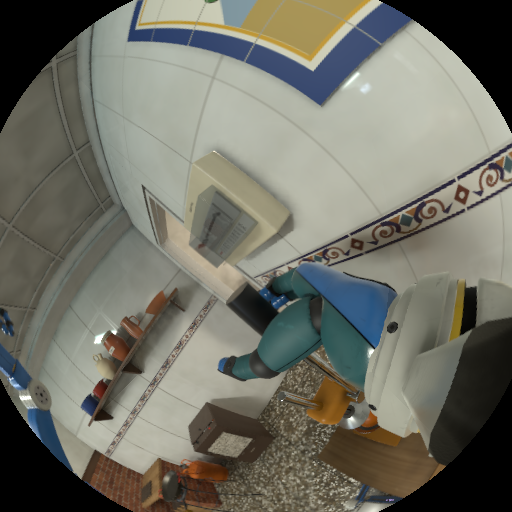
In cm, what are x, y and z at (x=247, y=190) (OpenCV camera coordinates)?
(-1.8, -13.9, 34.4)

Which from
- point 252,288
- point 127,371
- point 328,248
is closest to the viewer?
point 252,288

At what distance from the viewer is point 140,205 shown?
927mm

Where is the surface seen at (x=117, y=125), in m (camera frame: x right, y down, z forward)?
(-0.591, -0.557, 0.401)

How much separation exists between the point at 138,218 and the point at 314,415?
1.604 metres

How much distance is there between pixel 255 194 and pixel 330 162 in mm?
169

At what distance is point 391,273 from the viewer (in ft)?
1.093

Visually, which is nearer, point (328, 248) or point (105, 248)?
point (328, 248)

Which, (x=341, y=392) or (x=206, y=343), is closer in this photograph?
(x=341, y=392)

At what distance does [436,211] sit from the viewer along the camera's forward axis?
17.1cm

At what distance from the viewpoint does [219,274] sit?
1800 millimetres

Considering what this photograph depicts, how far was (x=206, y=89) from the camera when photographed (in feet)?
0.715

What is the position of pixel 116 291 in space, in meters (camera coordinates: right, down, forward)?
(-1.385, 0.353, 1.278)

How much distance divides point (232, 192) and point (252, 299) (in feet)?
0.853

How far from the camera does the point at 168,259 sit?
1610 mm

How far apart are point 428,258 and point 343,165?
27.7 centimetres

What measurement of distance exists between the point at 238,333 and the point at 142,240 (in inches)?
56.22

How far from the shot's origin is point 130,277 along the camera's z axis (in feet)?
4.540

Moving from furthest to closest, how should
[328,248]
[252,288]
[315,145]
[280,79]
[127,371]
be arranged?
[127,371], [328,248], [315,145], [280,79], [252,288]

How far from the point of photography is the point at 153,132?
37.2 centimetres

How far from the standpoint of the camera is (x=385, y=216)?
25.2cm

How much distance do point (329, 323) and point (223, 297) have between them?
155.7cm

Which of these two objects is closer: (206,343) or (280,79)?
(280,79)
